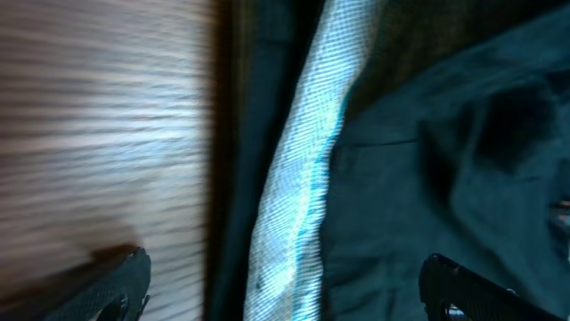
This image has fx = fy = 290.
TCP approach offset of the black garment at pixel 281,22 (cm):
5
Vertical direction from the gripper's centerline to the black garment at pixel 281,22 in wrist view:
up
